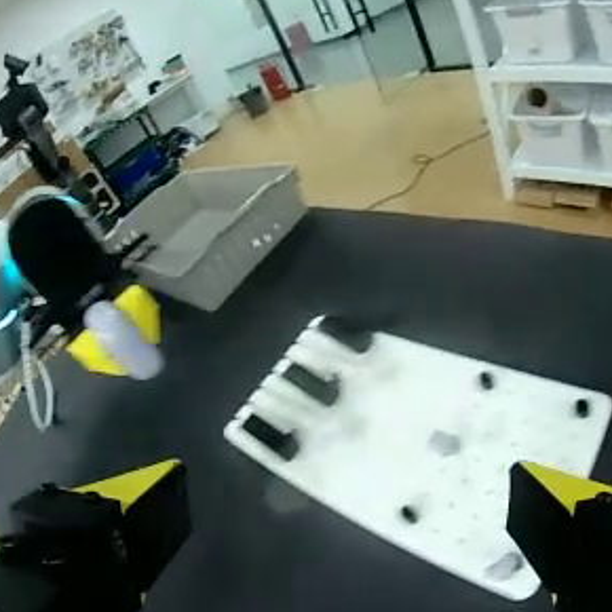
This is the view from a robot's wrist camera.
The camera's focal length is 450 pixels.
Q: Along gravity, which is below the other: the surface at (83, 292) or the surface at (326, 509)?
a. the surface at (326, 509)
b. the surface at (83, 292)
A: a.
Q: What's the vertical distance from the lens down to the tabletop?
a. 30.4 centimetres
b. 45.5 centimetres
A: a.
